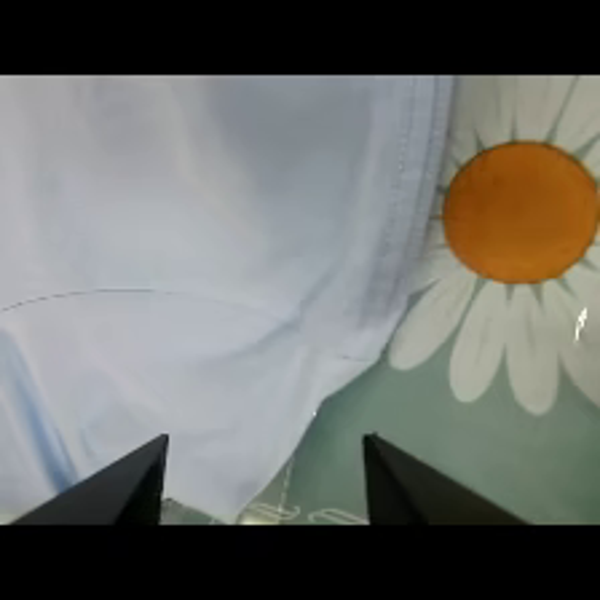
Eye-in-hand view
Query: How far is the spot at pixel (582, 478) from me, looking through this camera?
1) 42 centimeters
2) 29 centimeters
3) 20 centimeters
Result: 3)
Query: Find the depth of the spot at pixel (459, 338).
1) 103 centimeters
2) 59 centimeters
3) 19 centimeters
4) 34 centimeters
Result: 3)
Query: Nearer to camera: the spot at pixel (167, 105), or the spot at pixel (57, 277)?
1) the spot at pixel (167, 105)
2) the spot at pixel (57, 277)
Result: 1)
